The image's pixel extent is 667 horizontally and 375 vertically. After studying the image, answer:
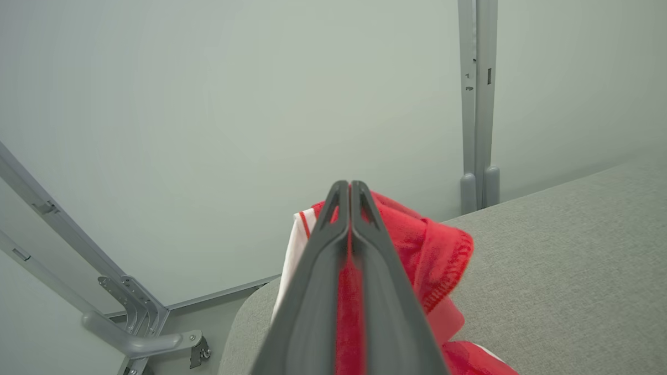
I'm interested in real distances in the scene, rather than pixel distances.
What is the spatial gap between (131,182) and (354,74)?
0.561 metres

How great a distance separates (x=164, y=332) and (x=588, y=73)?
4.387 feet

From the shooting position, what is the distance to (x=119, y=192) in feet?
2.083

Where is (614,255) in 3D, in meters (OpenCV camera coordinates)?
(0.335, 0.082, 0.301)

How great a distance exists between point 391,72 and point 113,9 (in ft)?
1.722

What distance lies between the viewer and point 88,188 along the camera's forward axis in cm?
62.2

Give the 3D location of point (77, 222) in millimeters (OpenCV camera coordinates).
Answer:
(-636, 88, 667)

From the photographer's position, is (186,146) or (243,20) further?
(186,146)

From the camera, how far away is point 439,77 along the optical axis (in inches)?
22.20

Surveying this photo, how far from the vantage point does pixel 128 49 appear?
0.487 metres

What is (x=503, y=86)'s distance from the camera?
23.14 inches

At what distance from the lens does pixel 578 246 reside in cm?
32.5

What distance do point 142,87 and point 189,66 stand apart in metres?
0.106

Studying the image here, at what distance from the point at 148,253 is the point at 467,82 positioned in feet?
2.994

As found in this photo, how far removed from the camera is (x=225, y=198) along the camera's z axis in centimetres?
67.1

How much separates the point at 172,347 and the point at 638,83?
1388mm

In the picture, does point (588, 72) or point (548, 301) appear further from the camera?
point (588, 72)

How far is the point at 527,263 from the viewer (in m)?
0.328

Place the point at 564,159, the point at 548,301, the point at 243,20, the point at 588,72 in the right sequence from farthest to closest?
1. the point at 564,159
2. the point at 588,72
3. the point at 243,20
4. the point at 548,301

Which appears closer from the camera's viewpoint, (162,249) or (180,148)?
(180,148)

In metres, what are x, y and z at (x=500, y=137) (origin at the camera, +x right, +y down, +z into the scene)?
(0.421, -0.126, 0.657)

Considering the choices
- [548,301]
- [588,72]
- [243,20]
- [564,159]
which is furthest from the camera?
[564,159]

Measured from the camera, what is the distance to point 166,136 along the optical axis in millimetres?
578
